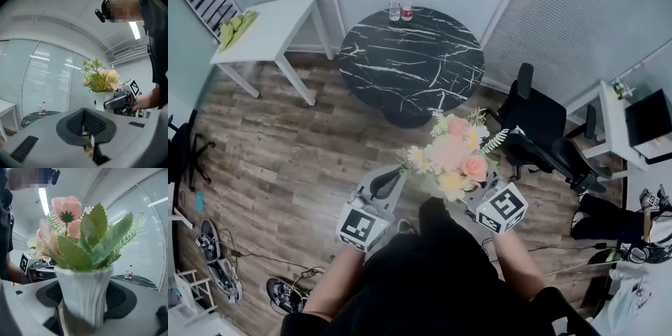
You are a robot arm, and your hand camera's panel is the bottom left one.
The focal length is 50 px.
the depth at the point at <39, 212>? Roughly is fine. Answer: around 72 inches
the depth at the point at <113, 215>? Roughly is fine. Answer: around 44 inches
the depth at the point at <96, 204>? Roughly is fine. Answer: around 63 inches
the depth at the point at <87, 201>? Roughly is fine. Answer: around 80 inches
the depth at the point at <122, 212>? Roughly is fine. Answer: around 35 inches
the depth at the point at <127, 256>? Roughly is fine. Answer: around 37 inches
